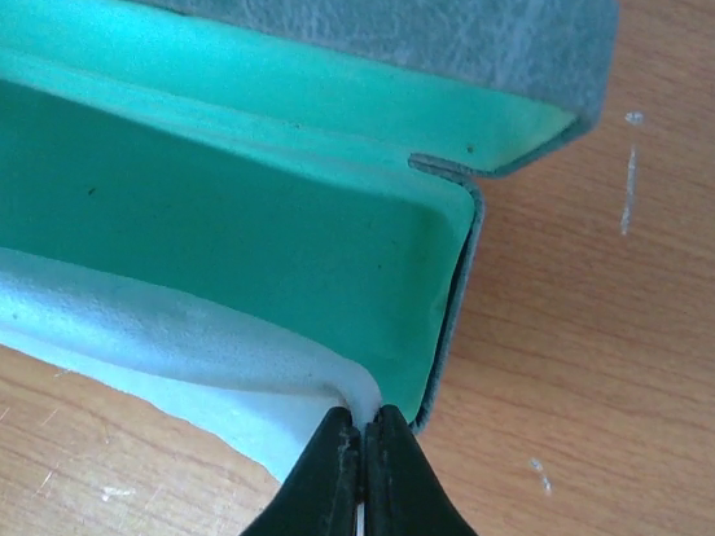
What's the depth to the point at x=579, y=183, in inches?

5.4

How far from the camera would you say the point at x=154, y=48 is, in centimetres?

11.5

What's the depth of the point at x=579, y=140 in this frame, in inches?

5.3

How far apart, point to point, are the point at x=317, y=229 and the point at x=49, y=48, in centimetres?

8.2

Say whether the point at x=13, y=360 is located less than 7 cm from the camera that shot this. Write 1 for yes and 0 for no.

0

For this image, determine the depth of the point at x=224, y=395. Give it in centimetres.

10.7

